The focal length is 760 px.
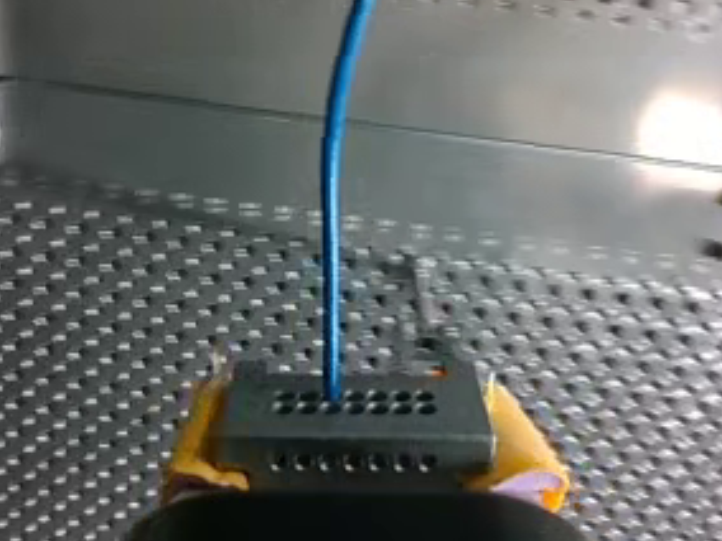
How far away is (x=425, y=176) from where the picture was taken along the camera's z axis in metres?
0.43

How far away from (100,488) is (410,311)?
237 millimetres

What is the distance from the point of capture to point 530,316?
0.45 metres

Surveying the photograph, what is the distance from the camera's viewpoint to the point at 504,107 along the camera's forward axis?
1.392 feet

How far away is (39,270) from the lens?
1.496ft

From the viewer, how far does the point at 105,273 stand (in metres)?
0.46

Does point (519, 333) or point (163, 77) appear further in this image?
point (519, 333)

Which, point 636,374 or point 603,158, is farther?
point 636,374

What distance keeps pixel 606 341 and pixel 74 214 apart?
322 mm

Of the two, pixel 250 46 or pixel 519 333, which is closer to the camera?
pixel 250 46

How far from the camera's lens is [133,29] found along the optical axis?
418 millimetres

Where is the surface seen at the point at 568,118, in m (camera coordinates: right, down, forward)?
(0.113, -0.083, 0.425)

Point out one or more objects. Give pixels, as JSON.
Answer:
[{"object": "connector", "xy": [357, 420]}, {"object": "blue cable", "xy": [334, 204]}]

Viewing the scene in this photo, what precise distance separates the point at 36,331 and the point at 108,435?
80mm

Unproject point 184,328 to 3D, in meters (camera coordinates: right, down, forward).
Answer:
(-0.108, 0.036, 0.463)

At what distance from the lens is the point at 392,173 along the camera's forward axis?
1.428 feet

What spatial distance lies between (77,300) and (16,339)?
0.158 ft

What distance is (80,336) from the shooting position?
18.36 inches
